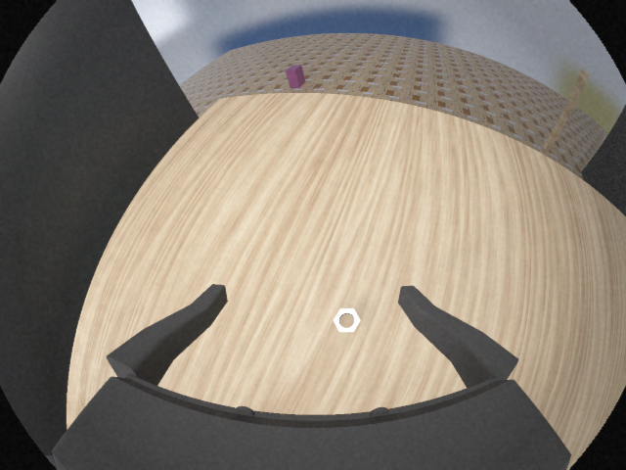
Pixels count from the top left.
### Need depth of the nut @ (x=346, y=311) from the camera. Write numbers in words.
one hundred forty-one millimetres

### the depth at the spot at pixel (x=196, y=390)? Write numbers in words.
one hundred thirty-five millimetres

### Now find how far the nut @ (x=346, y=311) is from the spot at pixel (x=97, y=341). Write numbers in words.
three hundred forty-five millimetres

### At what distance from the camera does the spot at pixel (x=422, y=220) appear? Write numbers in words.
one hundred sixty-eight millimetres

